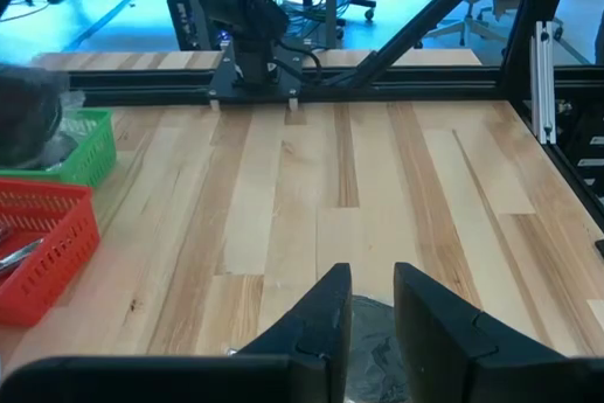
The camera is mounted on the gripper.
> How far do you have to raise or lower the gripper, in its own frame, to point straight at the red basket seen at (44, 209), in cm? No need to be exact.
Down 5 cm
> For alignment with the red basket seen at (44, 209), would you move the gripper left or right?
Left
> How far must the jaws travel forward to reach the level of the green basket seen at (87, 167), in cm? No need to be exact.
27 cm
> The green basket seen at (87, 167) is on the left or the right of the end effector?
Left
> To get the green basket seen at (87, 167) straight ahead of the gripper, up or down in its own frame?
Down
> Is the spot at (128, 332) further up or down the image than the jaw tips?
Down
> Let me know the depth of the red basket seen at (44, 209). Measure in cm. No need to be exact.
33 cm
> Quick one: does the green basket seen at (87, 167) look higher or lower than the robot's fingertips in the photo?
Higher
